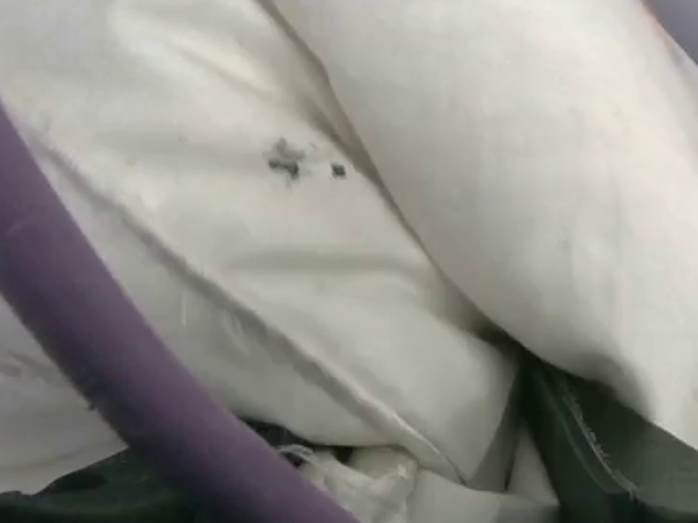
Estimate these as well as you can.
In terms of distance from the camera, does the spot at pixel column 101, row 378 exceed the spot at pixel column 433, row 52?
=> No.
distance from camera to the spot at pixel column 164, row 122? A rough figure will do. Write numbers in words.
=> Ninety-seven millimetres.
how about the spot at pixel column 382, row 19, is it farther than 50 millimetres from the camera
=> Yes.
Estimate the camera's range to the spot at pixel column 283, row 415. A rough figure will do. Write numbers in words.
=> Ninety-nine millimetres.
